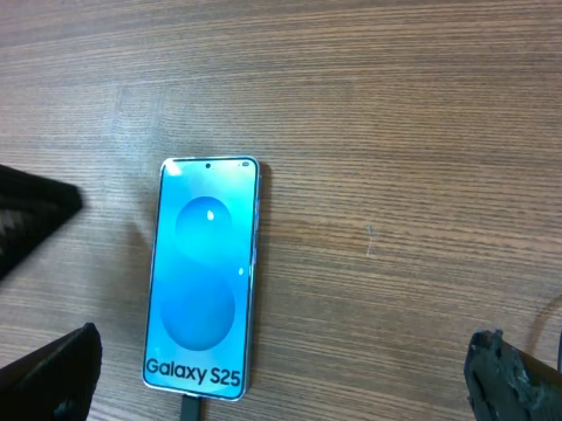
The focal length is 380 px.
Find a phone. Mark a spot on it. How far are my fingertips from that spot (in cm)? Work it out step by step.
Where the fingertips would meet: at (283, 348), depth ≈ 9.5 cm
Phone: at (198, 337), depth ≈ 22.9 cm
Forward = object depth - fingertip depth = 22.9 - 9.5 = 13.4 cm
Right of the fingertips ≈ -5.2 cm
Down from the fingertips ≈ 4.3 cm
Distance = √(forward² + right² + down²) = √(13.4² + (-5.2)² + 4.3²) = 15.0 cm
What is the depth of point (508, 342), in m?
0.197
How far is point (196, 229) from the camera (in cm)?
24.0
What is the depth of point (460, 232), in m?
0.210
